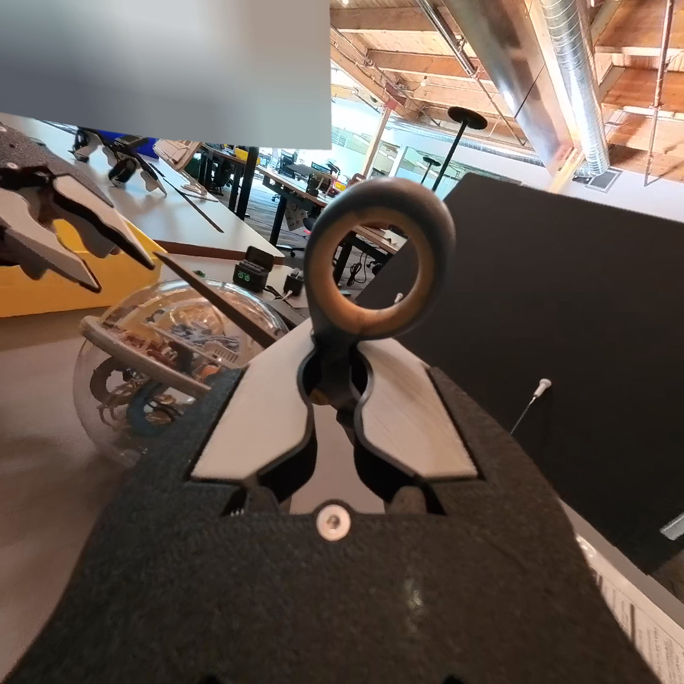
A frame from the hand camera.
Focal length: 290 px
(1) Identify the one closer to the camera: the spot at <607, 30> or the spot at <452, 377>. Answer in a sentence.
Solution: In this photo, of the spot at <607, 30> and the spot at <452, 377>, the one closer to the camera is the spot at <452, 377>.
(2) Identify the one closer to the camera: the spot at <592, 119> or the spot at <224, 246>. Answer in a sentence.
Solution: In this photo, of the spot at <592, 119> and the spot at <224, 246>, the one closer to the camera is the spot at <224, 246>.
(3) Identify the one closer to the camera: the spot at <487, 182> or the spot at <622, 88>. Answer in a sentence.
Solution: In this photo, of the spot at <487, 182> and the spot at <622, 88>, the one closer to the camera is the spot at <487, 182>.
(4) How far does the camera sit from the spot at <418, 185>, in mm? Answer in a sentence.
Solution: Seen from the camera, the spot at <418, 185> lies at a depth of 68 millimeters.
